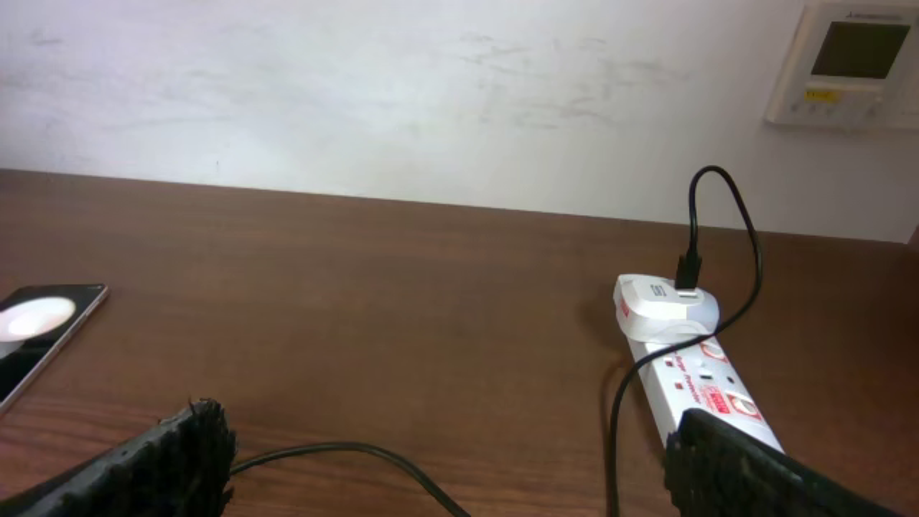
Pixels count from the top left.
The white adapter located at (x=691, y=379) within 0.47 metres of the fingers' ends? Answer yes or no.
Yes.
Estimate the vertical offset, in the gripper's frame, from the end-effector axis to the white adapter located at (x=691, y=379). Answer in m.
0.139 metres down.
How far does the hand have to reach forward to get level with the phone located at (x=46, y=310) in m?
0.249 metres.
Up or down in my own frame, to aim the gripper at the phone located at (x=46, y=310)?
Down.
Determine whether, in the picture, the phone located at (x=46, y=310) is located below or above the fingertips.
Above.
